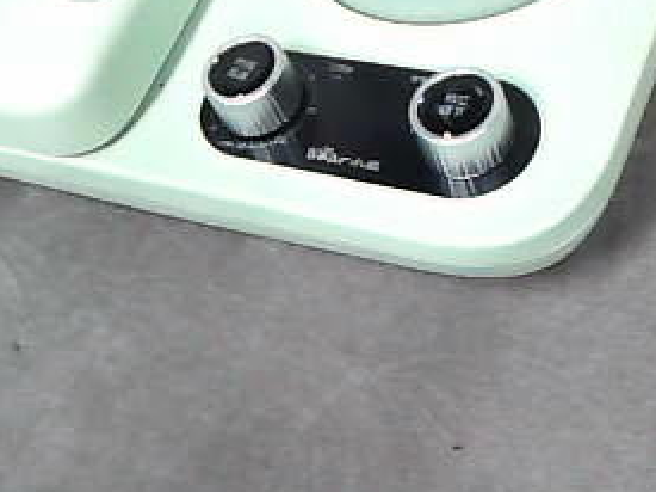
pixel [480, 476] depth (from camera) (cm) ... 37.1
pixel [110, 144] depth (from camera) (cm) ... 43.2
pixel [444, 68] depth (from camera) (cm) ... 39.9
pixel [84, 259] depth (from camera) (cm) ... 47.9
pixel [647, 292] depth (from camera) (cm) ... 38.8
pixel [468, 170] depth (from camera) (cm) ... 36.5
